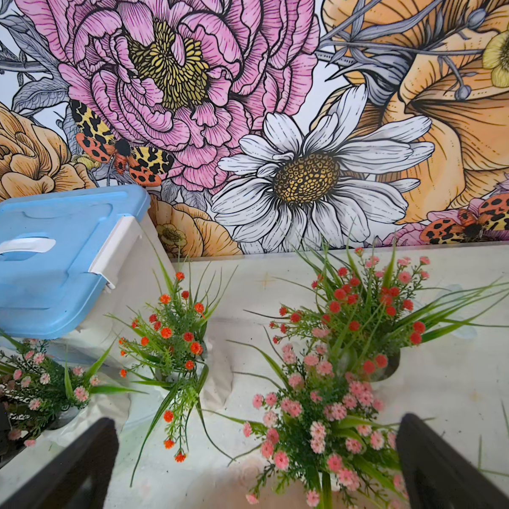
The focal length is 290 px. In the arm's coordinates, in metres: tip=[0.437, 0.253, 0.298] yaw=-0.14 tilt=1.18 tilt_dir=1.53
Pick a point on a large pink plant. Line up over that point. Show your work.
Large pink plant: pixel (183, 69)
Going straight down, the gripper lands at: (305, 482)
Gap right in the image ≈ -0.089 m
Gap up in the image ≈ 0.370 m
Image right, in the arm's axes = (cos(yaw), sin(yaw)) = (cos(-0.14), sin(-0.14)) = (0.990, -0.140)
Image up, in the arm's axes = (-sin(yaw), cos(yaw)) = (0.140, 0.990)
Move = gap right · image right + gap up · image up = -0.089 · (0.990, -0.140) + 0.370 · (0.140, 0.990) = (-0.036, 0.379) m
New position = tip + move = (0.437, 0.253) + (-0.036, 0.379) = (0.401, 0.632) m
Distance to move = √((-0.036)² + 0.379²) = 0.381 m
Lined up to begin with (within 0.02 m)? 0.381 ≥ 0.02, so no
